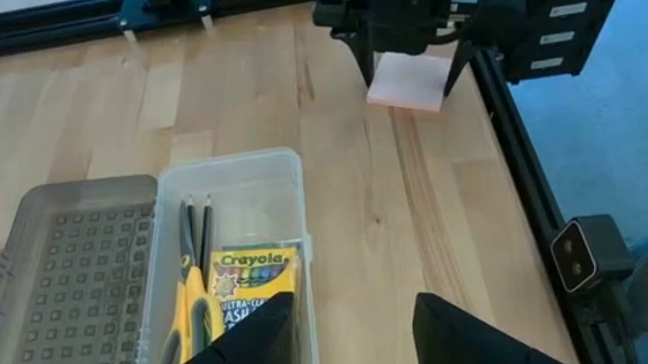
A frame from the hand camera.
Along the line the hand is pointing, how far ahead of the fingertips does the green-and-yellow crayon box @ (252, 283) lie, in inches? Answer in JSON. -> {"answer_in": 8.2}
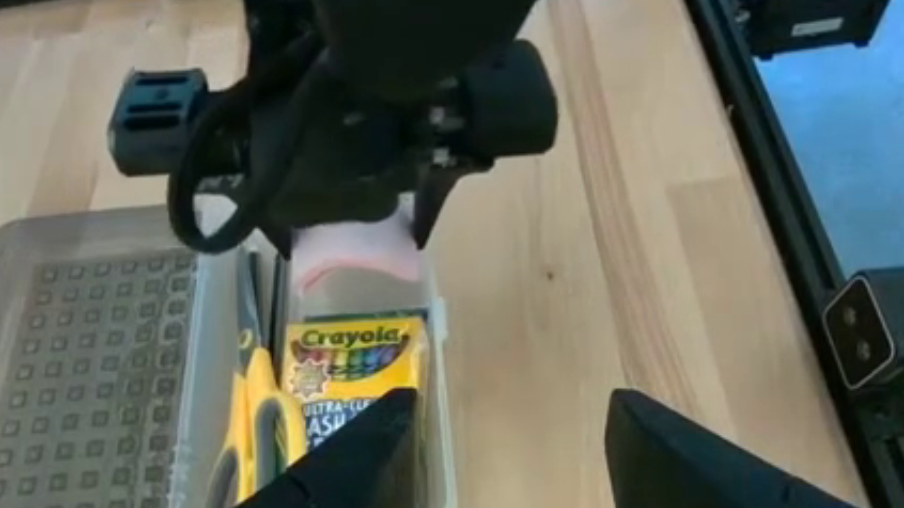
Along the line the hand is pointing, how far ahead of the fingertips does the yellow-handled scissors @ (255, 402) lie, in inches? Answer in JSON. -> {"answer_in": 7.9}
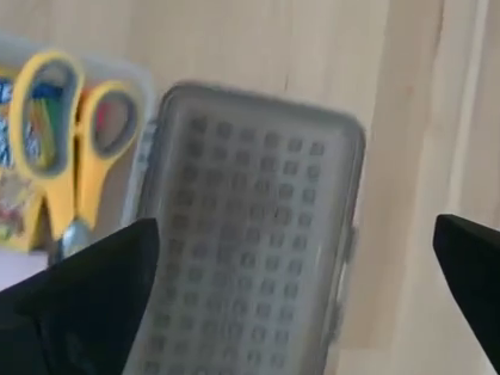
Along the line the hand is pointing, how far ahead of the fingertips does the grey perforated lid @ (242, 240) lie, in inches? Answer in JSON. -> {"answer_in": 5.5}
